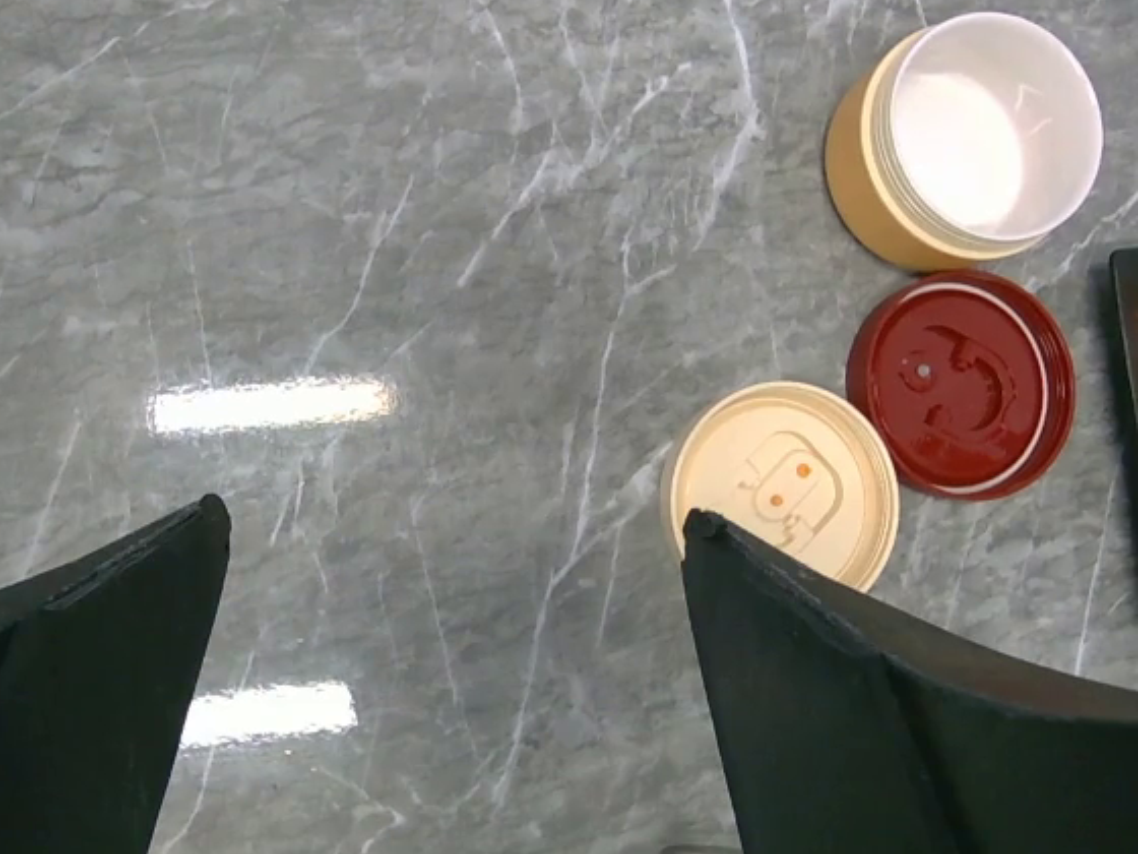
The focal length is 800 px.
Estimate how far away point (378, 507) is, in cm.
37.4
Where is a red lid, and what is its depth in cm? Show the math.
Pixel: (960, 371)
Opposite edges: (904, 289), (1033, 479)
Size in pixels = √((1033 − 904)² + (479 − 289)²) = 230 px
Real size ≈ 11.7 cm
Depth = focal length × real size / size in pixels = 800 × 11.7 / 230 = 40.7 cm
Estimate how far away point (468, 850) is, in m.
0.370
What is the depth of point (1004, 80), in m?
0.386
